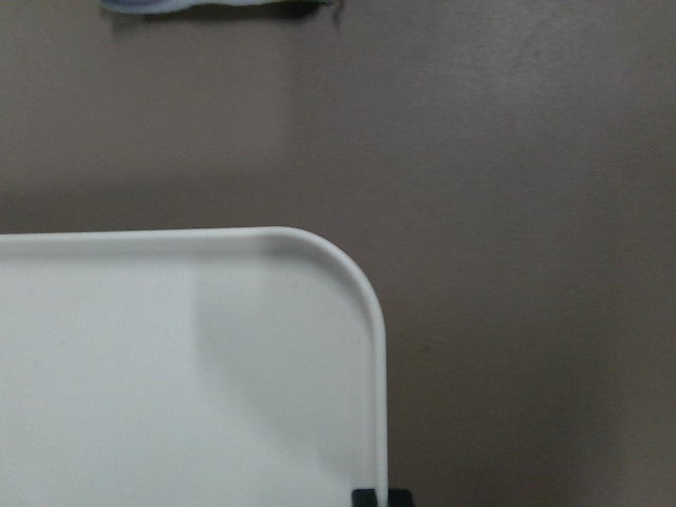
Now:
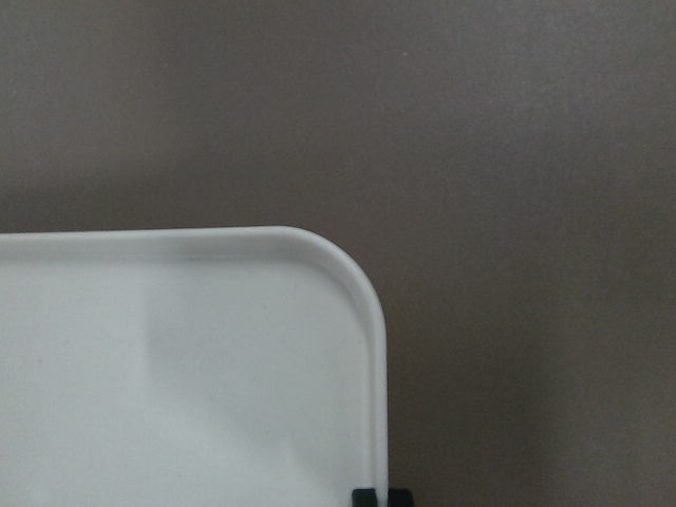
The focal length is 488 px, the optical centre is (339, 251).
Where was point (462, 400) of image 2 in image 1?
out of view
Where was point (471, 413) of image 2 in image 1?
out of view
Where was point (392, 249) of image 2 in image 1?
out of view
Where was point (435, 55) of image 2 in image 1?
out of view
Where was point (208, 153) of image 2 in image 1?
out of view
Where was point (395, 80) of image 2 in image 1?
out of view
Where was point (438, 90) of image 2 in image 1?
out of view
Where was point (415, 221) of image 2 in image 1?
out of view
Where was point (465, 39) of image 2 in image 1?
out of view
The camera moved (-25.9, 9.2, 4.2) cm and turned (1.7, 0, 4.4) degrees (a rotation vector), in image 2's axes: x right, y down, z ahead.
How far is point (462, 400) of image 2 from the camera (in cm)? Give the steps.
In image 1: out of view, so can't triangulate
Depth ≈ 21.3 cm
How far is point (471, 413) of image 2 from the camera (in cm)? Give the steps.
In image 1: out of view, so can't triangulate
Depth ≈ 21.2 cm
